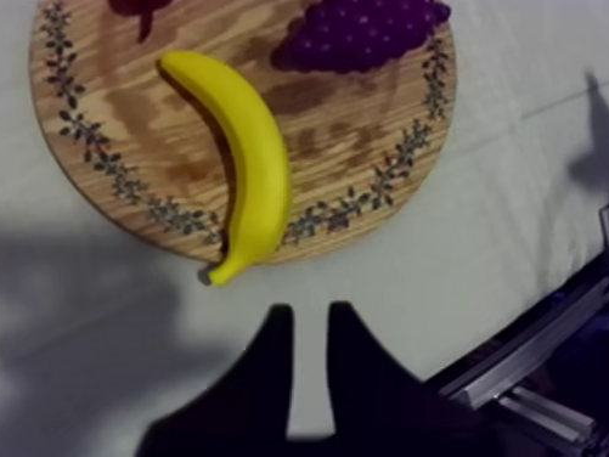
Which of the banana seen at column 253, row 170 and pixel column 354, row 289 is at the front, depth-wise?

The banana seen at column 253, row 170, by the look of it.

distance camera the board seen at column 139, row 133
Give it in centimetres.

Roughly 30.5 centimetres.

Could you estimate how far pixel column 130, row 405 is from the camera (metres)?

Looks like 0.301 metres.

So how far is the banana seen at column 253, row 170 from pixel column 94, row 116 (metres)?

Somewhere around 0.118 metres.

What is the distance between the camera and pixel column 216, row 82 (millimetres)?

Roughly 293 millimetres.

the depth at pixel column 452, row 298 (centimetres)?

I'd estimate 37.9 centimetres.

